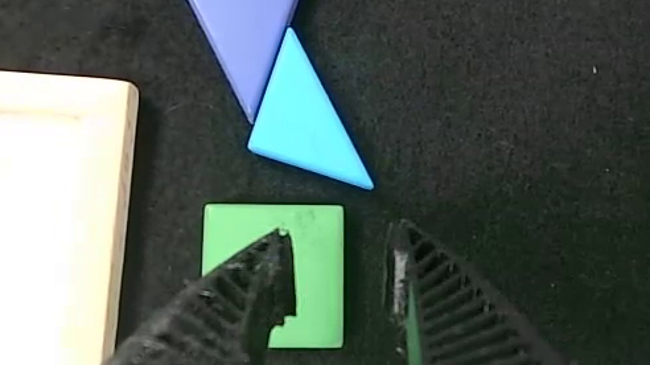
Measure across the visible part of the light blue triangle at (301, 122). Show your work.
Physical size: about 2.5 cm
Opposite edges: (249, 150), (334, 106)
Apparent size = sqrt((334 - 249)^2 + (150 - 106)^2) = 96 px
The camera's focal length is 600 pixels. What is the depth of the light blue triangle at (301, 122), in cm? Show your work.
Distance = focal length * physical size / apparent size = 600 * 2.5 / 96 = 15.6 cm
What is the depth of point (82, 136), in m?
0.162
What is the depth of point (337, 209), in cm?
15.6
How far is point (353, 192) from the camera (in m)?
0.165
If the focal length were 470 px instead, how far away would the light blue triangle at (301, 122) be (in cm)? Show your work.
Distance = focal length * physical size / apparent size = 470 * 2.5 / 96 = 12.2 cm
